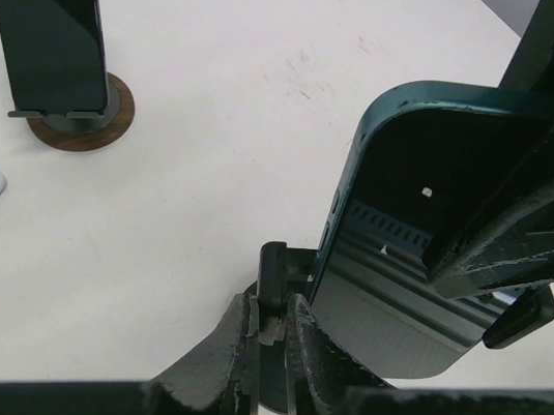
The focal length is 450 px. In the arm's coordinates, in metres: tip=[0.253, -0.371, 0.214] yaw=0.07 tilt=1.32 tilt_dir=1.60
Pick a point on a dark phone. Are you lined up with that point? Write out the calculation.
Dark phone: at (50, 26)
Spot straight below the gripper: (237, 390)
Offset right in the image ≈ -0.152 m
Offset up in the image ≈ 0.235 m
Image right, in the arm's axes = (cos(yaw), sin(yaw)) = (cos(0.07), sin(0.07)) = (0.998, 0.070)
Image up, in the arm's axes = (-sin(yaw), cos(yaw)) = (-0.070, 0.998)
Move = offset right × image right + offset up × image up = -0.152 × (0.998, 0.070) + 0.235 × (-0.070, 0.998) = (-0.168, 0.224) m
New position = tip + move = (0.253, -0.371) + (-0.168, 0.224) = (0.085, -0.147) m
Length of the move = √((-0.168)² + 0.224²) = 0.280 m
Lined up (within 0.02 m)? 0.280 ≥ 0.02, so no
